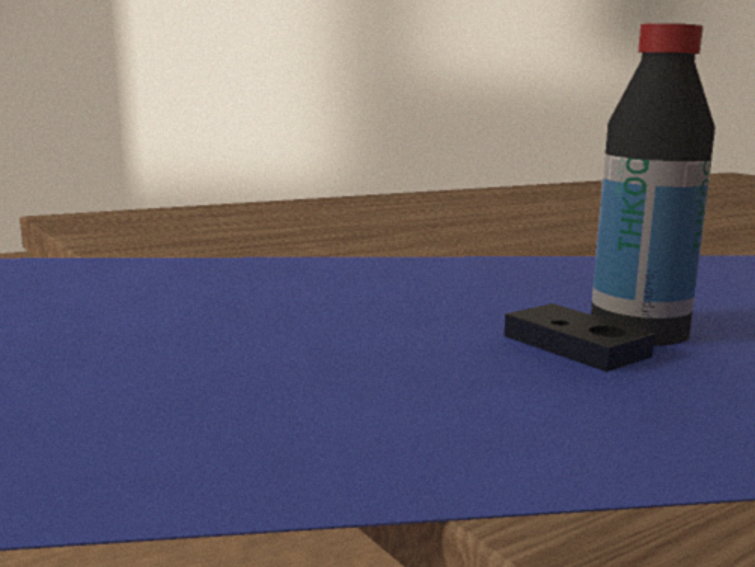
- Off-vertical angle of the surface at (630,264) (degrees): 0°
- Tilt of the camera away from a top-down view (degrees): 76°
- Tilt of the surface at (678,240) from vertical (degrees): 0°
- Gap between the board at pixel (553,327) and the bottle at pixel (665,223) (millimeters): 6 millimetres
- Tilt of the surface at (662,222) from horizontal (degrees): 90°
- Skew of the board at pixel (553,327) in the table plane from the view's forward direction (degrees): 37°
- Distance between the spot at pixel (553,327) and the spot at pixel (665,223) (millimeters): 75 millimetres
